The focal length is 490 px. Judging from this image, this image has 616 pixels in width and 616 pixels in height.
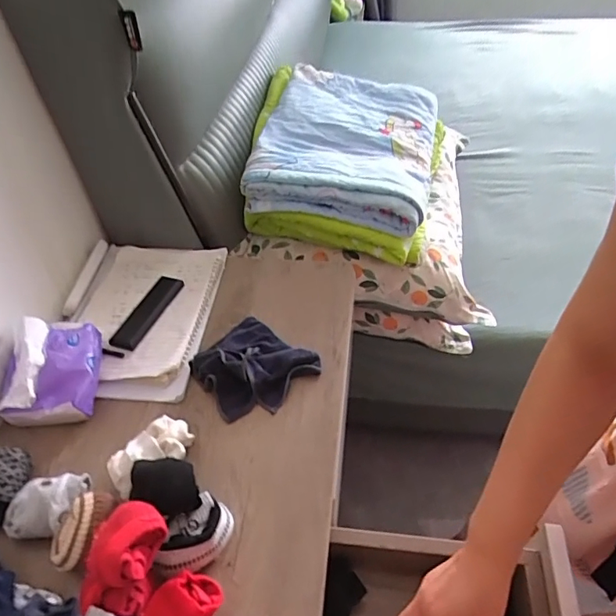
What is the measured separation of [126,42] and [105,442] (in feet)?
1.603

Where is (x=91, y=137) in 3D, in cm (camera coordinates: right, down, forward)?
(-31.4, -24.8, 71.5)

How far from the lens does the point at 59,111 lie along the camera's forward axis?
68.4 centimetres

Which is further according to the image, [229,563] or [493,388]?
[493,388]

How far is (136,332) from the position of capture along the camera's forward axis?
26.86 inches

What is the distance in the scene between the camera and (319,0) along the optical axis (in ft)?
4.924

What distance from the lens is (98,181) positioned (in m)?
0.763

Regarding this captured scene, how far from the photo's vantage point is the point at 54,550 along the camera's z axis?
0.483 metres

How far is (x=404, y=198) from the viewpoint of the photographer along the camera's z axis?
2.517ft

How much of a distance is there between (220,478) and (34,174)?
50.9 centimetres

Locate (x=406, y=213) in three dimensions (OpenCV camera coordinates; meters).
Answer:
(0.154, -0.148, 0.775)

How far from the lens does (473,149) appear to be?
1299 mm

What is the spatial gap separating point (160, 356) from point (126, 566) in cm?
29.1

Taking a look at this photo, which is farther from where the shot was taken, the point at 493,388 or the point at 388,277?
the point at 493,388

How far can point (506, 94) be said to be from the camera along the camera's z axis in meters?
1.473

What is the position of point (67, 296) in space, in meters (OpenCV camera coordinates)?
(-0.365, -0.017, 0.750)

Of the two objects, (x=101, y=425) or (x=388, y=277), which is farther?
(x=388, y=277)

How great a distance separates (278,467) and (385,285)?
39.7 cm

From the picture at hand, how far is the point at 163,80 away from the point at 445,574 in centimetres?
95.6

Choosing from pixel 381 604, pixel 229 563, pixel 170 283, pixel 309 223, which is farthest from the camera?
pixel 309 223

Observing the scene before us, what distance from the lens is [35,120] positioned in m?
0.679

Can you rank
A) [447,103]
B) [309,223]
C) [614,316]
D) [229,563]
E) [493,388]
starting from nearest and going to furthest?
1. [614,316]
2. [229,563]
3. [309,223]
4. [493,388]
5. [447,103]

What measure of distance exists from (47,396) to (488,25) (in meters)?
1.962
